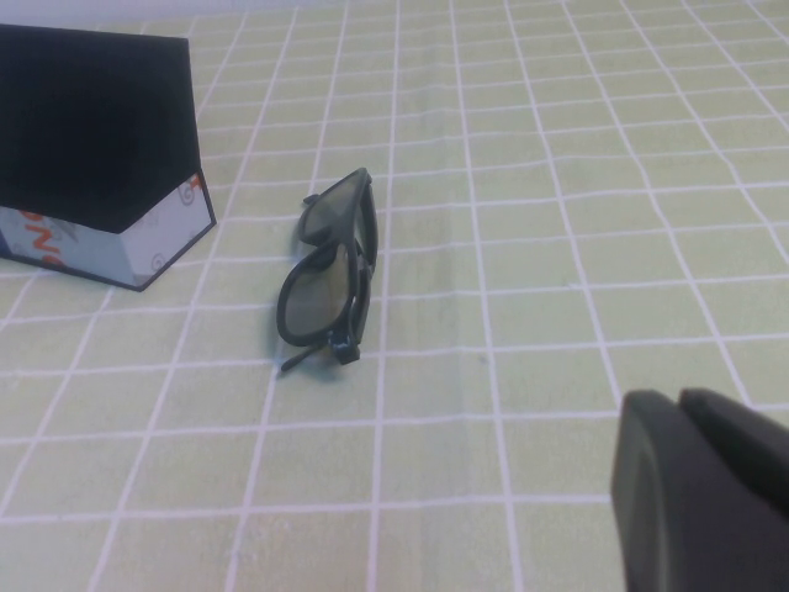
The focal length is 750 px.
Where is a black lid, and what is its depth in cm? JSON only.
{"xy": [100, 128], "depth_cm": 40.8}
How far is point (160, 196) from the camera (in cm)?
39.6
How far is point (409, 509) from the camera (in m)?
0.28
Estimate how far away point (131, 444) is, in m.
0.31
